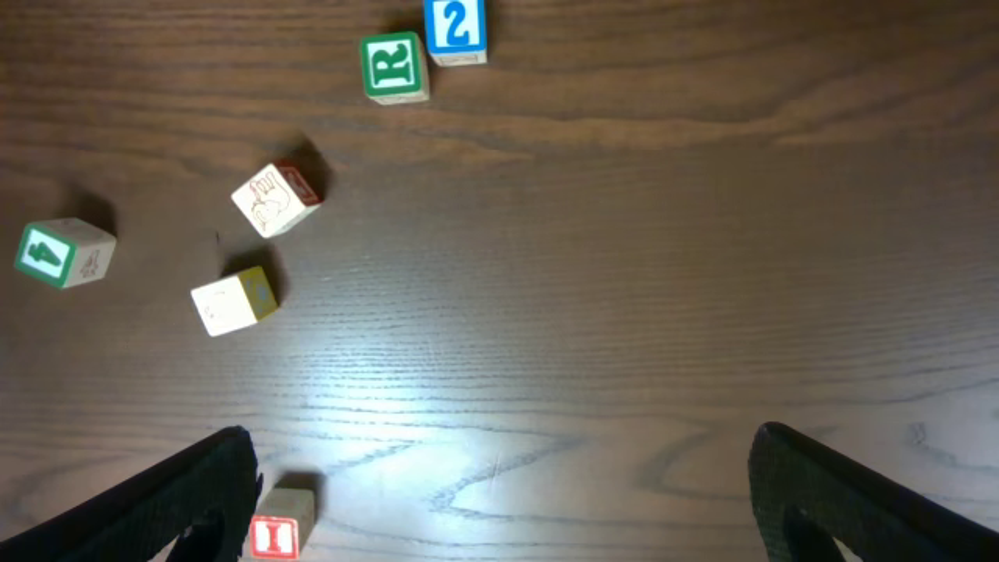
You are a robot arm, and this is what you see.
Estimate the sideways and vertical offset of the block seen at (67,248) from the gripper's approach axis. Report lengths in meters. Left: 0.241 m, down: 0.030 m
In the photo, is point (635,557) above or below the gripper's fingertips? Below
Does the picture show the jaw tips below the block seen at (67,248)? Yes
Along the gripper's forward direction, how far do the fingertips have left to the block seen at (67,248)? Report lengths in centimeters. About 18.9 cm
